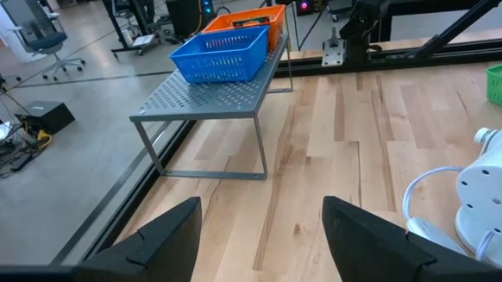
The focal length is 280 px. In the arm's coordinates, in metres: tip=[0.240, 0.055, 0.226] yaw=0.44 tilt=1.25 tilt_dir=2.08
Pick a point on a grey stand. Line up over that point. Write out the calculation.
Grey stand: pixel (181, 102)
Going straight down, the gripper lands: below the image
Offset right in the image ≈ -0.131 m
Offset up in the image ≈ 0.338 m
Image right, in the arm's axes = (cos(yaw), sin(yaw)) = (cos(0.44), sin(0.44)) = (0.905, 0.426)
Image up, in the arm's axes = (-sin(yaw), cos(yaw)) = (-0.426, 0.905)
Move = offset right * image right + offset up * image up = -0.131 * (0.905, 0.426) + 0.338 * (-0.426, 0.905) = (-0.263, 0.250) m
Target = tip + move = (0.240, 0.055) + (-0.263, 0.250) = (-0.023, 0.305) m
Distance to move = sqrt((-0.263)^2 + 0.250^2) = 0.363 m
Lined up before the move (within 0.02 m)? 0.363 >= 0.02, so no
